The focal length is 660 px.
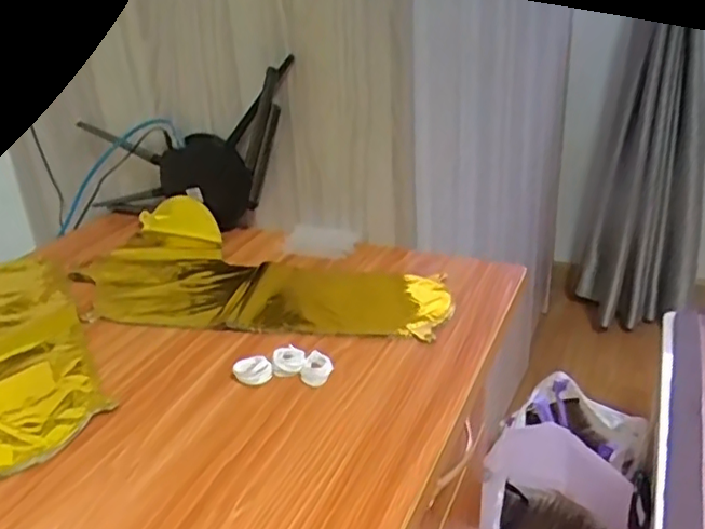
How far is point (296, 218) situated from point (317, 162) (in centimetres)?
8.0

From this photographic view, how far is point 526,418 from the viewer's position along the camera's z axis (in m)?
1.235

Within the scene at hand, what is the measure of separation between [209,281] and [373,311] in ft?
0.571

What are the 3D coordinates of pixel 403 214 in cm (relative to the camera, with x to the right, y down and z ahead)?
(5.6, -5.6, 73.5)

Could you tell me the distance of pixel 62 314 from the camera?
0.636 metres

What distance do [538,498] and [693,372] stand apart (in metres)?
0.351

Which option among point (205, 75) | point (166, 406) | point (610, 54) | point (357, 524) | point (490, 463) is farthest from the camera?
point (610, 54)

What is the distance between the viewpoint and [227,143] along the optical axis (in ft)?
2.503

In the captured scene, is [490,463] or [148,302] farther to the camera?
[490,463]

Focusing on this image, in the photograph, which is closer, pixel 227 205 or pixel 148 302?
pixel 148 302

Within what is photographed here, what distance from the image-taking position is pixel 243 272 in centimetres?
70.5

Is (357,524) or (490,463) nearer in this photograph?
(357,524)

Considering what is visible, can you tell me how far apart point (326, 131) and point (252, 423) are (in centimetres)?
35.2

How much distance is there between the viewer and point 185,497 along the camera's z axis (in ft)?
1.380

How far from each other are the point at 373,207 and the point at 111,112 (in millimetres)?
353

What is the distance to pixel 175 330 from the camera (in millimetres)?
603

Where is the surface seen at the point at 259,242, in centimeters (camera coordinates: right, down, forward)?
(-10.2, -2.4, 72.6)

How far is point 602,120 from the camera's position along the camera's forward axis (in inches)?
70.45

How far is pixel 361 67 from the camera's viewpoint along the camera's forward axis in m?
0.665

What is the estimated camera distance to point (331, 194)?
0.739m

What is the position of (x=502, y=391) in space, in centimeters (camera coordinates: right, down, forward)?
(33.8, 28.5, 149.2)

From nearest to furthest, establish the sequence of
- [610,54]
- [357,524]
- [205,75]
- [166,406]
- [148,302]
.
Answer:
[357,524] → [166,406] → [148,302] → [205,75] → [610,54]

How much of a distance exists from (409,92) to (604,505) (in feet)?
2.516
